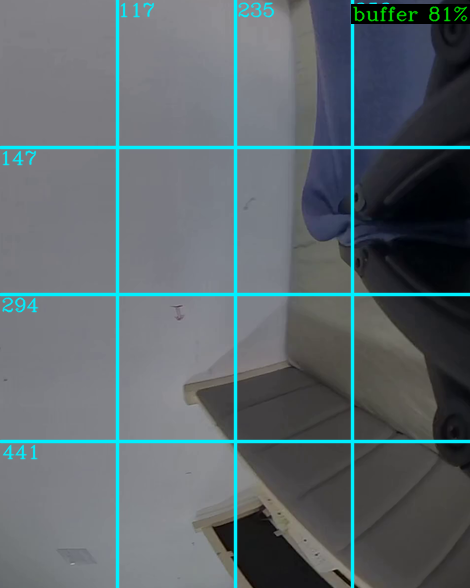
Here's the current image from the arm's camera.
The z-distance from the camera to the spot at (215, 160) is 77 cm.
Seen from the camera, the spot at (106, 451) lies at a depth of 84 cm.
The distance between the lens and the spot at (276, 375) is 96 cm.
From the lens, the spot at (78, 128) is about 56 cm away.
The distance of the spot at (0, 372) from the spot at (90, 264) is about 44 cm.
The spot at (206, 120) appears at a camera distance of 72 cm.
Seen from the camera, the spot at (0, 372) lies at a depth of 62 cm.
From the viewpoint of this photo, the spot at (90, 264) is 68 cm away.
